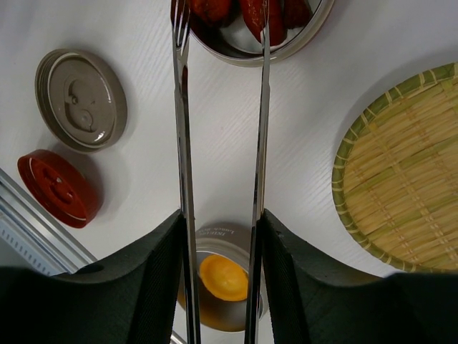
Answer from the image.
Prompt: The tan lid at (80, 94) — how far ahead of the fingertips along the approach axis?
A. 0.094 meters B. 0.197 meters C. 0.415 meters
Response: B

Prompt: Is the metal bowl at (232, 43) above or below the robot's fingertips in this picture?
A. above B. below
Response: A

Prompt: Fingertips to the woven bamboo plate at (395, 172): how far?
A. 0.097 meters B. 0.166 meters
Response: B

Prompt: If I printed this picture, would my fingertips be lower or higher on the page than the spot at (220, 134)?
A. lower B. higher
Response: A

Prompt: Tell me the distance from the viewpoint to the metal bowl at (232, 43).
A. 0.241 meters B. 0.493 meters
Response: A

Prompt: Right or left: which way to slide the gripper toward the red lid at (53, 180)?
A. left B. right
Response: A

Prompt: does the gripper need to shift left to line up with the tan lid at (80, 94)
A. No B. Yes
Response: B

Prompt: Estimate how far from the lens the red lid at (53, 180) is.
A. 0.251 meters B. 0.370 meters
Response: B

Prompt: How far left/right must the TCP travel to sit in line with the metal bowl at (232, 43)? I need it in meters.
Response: right by 0.008 meters

